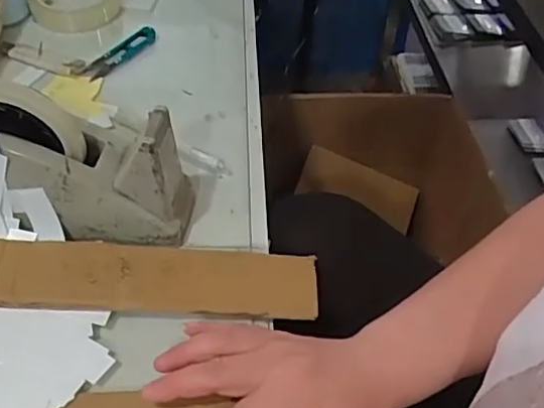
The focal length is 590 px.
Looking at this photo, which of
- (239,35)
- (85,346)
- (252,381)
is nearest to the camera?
(252,381)

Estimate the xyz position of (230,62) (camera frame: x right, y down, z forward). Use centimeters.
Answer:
(-4.5, -15.3, 64.1)

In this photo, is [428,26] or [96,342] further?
[428,26]

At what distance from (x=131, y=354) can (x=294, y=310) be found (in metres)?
0.119

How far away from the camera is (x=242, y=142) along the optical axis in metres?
0.563

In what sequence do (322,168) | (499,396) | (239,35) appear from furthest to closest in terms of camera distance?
(322,168), (239,35), (499,396)

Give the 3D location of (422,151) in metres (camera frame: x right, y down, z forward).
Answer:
(0.281, -0.098, 1.102)

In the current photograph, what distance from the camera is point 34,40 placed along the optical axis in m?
0.641

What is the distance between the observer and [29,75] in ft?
2.047

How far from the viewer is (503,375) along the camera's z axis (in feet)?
1.003

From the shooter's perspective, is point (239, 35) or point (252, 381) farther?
point (239, 35)

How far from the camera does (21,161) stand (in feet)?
1.389

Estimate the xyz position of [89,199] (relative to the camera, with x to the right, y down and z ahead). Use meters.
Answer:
(-0.136, -0.003, 0.438)

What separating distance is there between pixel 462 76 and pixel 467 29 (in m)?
0.165

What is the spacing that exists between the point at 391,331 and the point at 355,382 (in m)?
0.040

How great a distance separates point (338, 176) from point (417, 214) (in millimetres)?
191

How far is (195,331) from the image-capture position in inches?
15.10

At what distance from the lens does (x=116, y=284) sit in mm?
424

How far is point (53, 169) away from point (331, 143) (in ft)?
2.361

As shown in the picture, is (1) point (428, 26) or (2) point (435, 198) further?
(1) point (428, 26)

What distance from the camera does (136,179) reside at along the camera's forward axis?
0.431m

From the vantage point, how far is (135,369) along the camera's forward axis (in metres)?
0.402

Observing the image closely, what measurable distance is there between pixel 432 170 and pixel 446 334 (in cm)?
79.9
